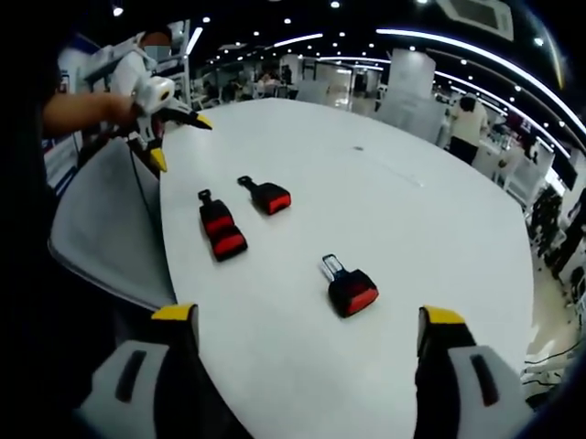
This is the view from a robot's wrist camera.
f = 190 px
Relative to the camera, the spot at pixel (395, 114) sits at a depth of 1.149 m.
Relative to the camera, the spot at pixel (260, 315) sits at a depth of 0.208 m.
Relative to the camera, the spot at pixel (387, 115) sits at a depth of 1.209 m.
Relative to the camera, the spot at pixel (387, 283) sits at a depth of 0.242 m.
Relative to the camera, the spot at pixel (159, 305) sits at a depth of 0.183 m.
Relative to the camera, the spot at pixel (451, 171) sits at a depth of 0.567 m.
